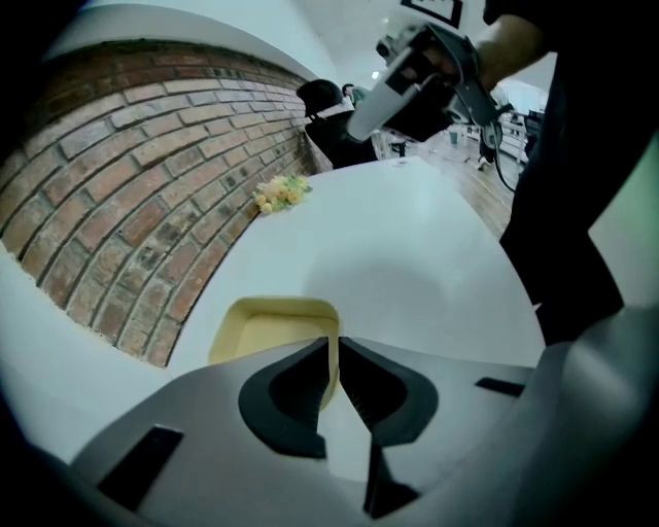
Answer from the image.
Seen from the camera, which is farther off, the container seen at (270,328) or point (257,185)?
point (257,185)
how far away is point (313,317) from the container seen at (270,328)
Measure in inches. Roughly is fine.
3 in
the depth at point (313,317)? Measure in inches. Roughly is fine.
8 in
Checking: how far is point (253,270) from my camera right now? Measure in inches. Roughly is fine.
12 in
So is point (362,186) further from the camera than 28 in, would you say?
no
